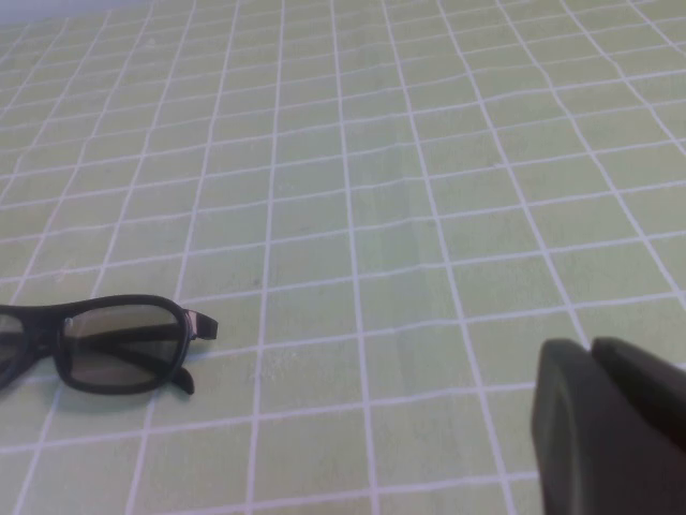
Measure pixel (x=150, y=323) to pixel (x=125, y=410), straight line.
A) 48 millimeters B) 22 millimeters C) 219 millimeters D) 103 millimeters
A)
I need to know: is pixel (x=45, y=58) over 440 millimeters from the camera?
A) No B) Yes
B)
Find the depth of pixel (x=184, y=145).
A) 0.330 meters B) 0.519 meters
B)
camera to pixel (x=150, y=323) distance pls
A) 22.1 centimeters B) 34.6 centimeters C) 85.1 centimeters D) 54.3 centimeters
B)
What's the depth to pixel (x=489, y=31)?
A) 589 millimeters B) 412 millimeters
A)
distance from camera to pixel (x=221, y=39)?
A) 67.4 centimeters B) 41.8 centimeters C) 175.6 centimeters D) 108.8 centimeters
A)
